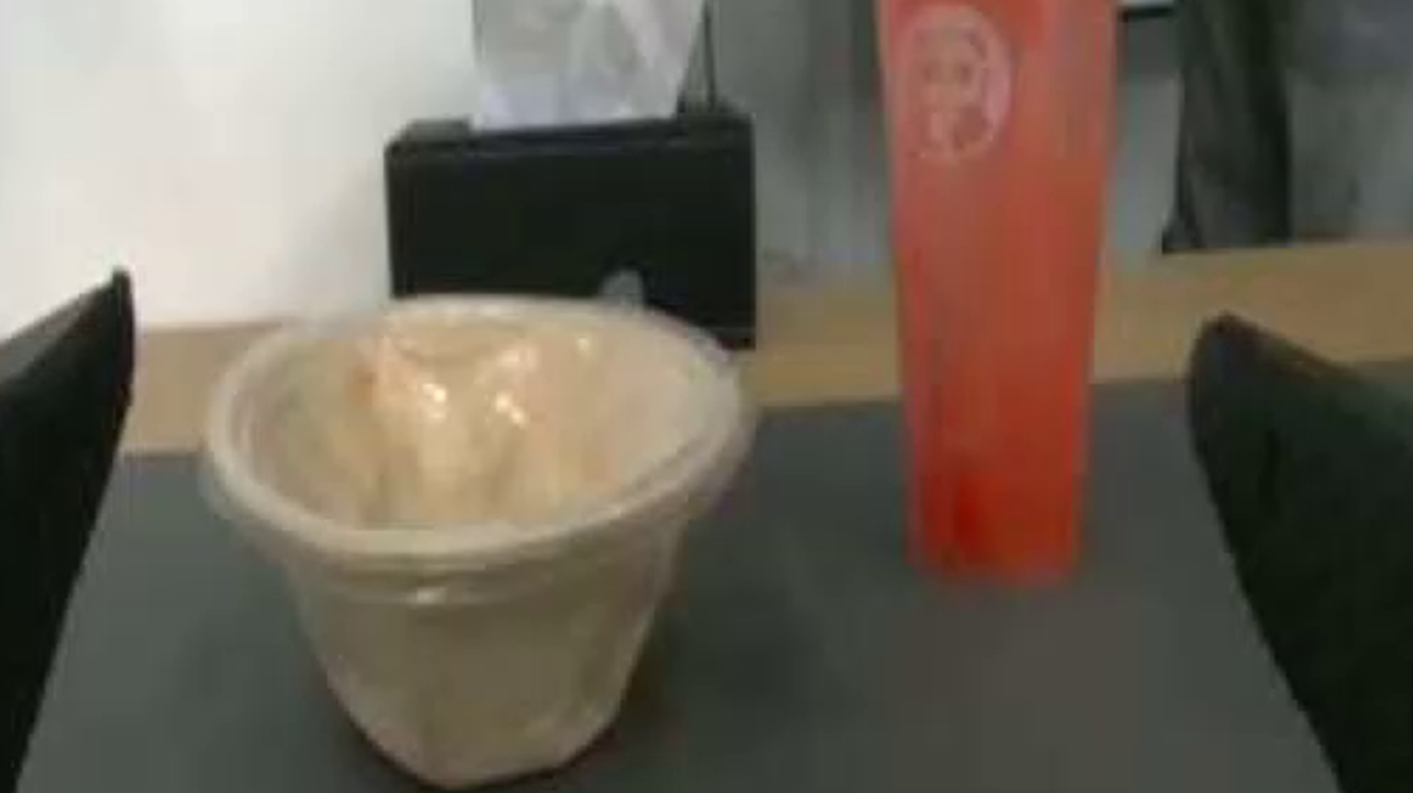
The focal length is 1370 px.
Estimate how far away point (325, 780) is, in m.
0.364
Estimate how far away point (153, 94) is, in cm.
89.0
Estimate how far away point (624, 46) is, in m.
0.764
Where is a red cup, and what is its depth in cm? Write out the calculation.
Pixel: (996, 193)
Edges: (881, 84), (1111, 104)
Apparent span = √((1111 − 881)² + (104 − 84)²) = 231 px
True span ≈ 7.0 cm
Distance = focal length × true span / apparent span = 1370 × 7.0 / 231 = 41.5 cm
